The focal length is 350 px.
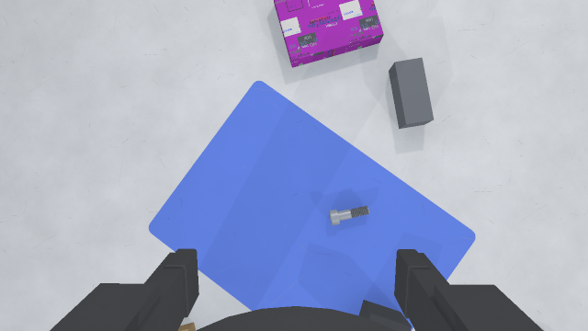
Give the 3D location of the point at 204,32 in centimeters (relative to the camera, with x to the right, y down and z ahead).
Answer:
(-11.9, -17.7, 46.8)

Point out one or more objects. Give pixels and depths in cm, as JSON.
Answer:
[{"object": "box", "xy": [326, 28], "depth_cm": 43.4}, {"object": "bolt", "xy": [347, 214], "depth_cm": 43.0}, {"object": "block", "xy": [411, 93], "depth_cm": 41.9}]

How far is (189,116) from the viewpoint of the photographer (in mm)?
461

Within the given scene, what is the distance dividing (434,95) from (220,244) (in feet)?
1.097

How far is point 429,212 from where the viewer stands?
441 millimetres

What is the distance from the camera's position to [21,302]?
45.4cm

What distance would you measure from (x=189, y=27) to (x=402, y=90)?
0.952ft

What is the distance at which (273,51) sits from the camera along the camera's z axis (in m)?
0.463

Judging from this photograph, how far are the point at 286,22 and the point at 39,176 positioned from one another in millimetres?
381

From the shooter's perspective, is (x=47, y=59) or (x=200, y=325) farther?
(x=47, y=59)

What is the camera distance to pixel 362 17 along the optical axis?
434mm

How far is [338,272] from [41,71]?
476mm

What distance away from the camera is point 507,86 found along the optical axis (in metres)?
0.448

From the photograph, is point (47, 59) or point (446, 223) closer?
point (446, 223)

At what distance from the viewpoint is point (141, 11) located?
18.63 inches

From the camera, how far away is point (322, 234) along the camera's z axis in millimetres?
445

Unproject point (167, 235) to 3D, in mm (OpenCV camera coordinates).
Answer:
(-163, 91, 452)
